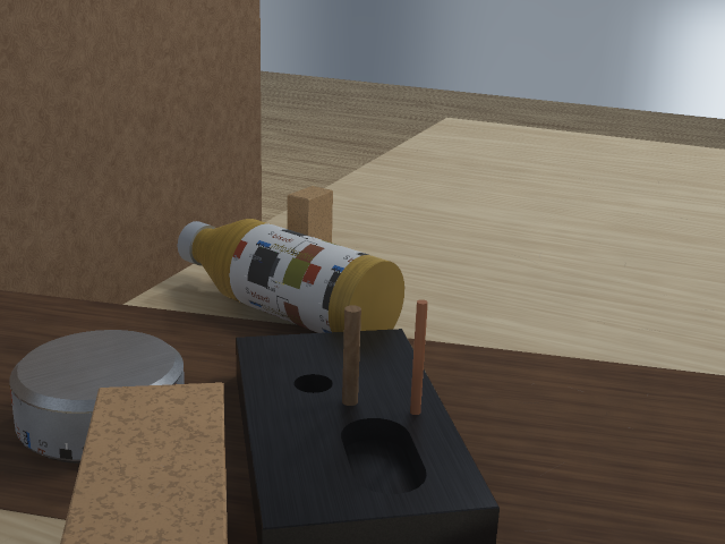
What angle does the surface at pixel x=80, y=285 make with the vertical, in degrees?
0°
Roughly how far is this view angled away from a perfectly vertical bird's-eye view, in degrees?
69°
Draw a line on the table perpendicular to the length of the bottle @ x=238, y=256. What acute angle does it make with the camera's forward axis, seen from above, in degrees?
39°
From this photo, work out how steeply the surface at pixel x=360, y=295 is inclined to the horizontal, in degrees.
90°
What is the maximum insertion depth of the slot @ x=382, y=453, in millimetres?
12mm
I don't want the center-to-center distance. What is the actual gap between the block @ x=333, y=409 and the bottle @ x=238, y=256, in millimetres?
7mm
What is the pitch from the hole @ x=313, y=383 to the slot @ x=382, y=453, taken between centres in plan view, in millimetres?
72mm
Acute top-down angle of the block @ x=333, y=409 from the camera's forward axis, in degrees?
12°
